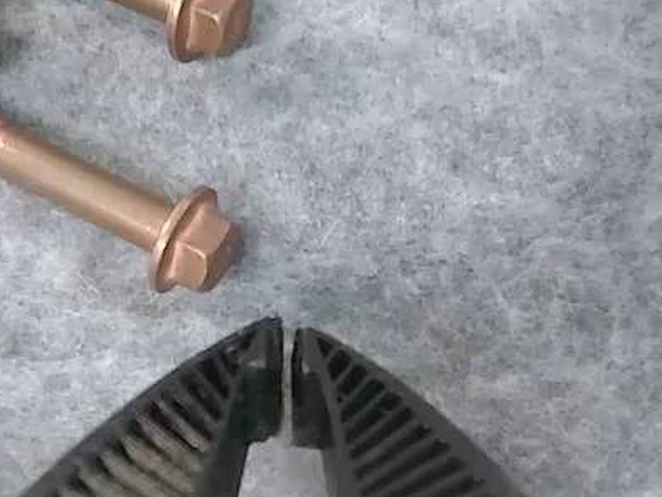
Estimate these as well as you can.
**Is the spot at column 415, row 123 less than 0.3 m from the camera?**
Yes.

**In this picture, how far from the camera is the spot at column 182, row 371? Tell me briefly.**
Somewhere near 0.115 m.

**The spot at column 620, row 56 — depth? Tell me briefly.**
0.147 m, roughly.

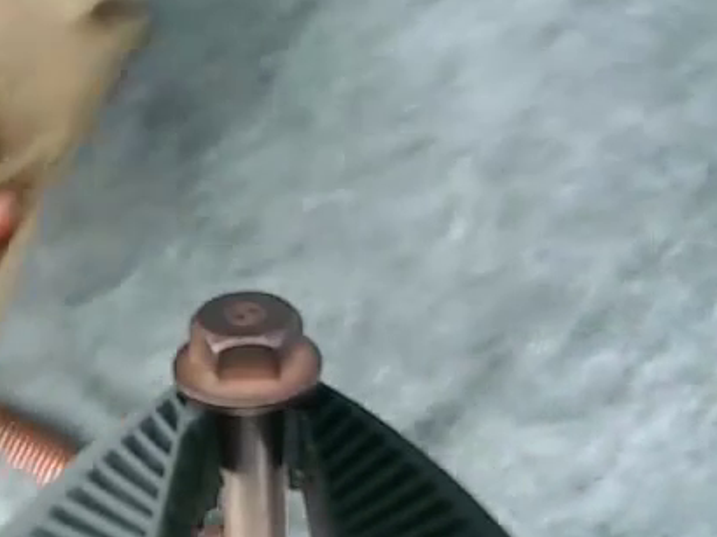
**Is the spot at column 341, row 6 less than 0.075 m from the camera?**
No.

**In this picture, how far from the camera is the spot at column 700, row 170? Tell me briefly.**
Somewhere near 0.158 m.

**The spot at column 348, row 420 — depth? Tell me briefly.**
0.108 m, roughly.

